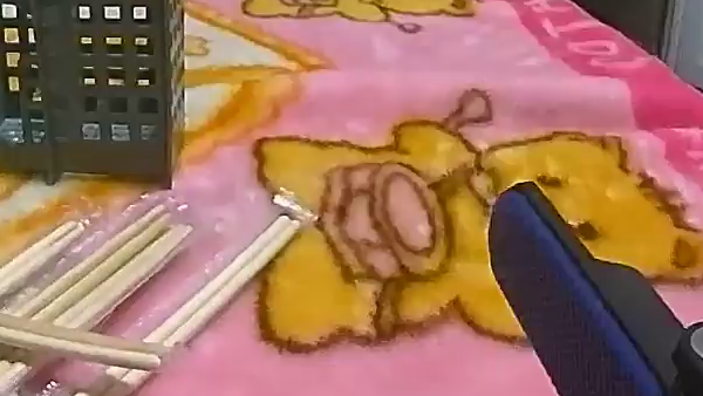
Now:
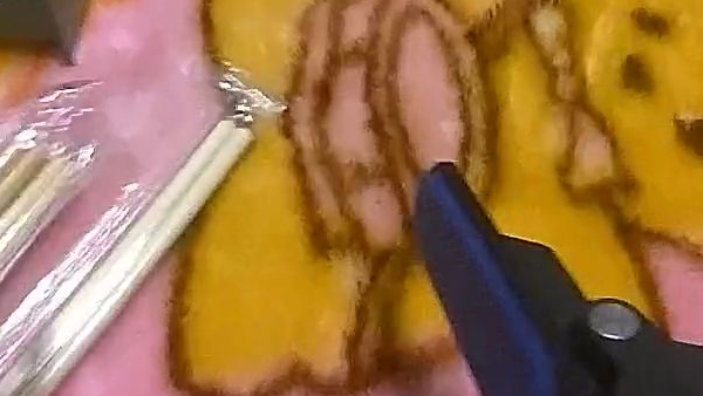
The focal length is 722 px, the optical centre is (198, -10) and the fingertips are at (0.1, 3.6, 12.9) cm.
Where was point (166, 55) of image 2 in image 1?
[237, 190]
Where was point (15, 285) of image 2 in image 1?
[151, 290]
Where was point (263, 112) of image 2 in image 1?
[305, 217]
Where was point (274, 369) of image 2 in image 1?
[330, 331]
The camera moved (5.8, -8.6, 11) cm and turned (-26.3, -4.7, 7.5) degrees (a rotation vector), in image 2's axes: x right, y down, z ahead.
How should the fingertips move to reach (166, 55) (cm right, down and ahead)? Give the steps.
Match in image 1: (237, 190)
Lens distortion: small
Without the rotation = (237, 190) rotated by (26.3, 4.7, -7.5) degrees = (300, -158)
Shift in y = -158 - 55 = -213 px
Pixels from centre = -158 - (-10) = -148 px
Depth = (focal length · move down - pixels from centre · move ahead) / shift = (722 · (-8.6) - (-148) · 11) / (-213) = (-6209.2 - (-1628)) / (-213) = -4581.2 / (-213) = 21.5 cm
Right of the camera = (x - centre x) · depth / focal length = (166 - 198) · 21.5 / 722 = -1.0 cm
Down from the camera = (y - centre y) · depth / focal length = (55 - (-10)) · 21.5 / 722 = 1.9 cm
Offset = (right, down, depth) - fingertips = (-1.0, 1.9, 21.5) - (0.1, 3.6, 12.9) = (-1.1, -1.7, 8.6) cm
If I closed now, would that point be between the fingertips? no
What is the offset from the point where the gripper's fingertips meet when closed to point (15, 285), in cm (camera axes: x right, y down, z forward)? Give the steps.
Match in image 1: (151, 290)
Lens distortion: significant, but it mostly cancels in the depth
Without the rotation = (151, 290) rotated by (26.3, 4.7, -7.5) degrees = (228, -57)
Shift in y = -57 - 285 = -342 px
Pixels from centre = -57 - (-10) = -47 px
Depth = (focal length · move down - pixels from centre · move ahead) / shift = (722 · (-8.6) - (-47) · 11) / (-342) = (-6209.2 - (-517)) / (-342) = -5692.2 / (-342) = 16.6 cm
Right of the camera ≈ -4.6 cm
Down from the camera ≈ 7.4 cm
Offset = (right, down, depth) - fingertips = (-4.6, 7.4, 16.6) - (0.1, 3.6, 12.9) = (-4.7, 3.8, 3.7) cm
If I closed now, would that point be between the fingertips? no
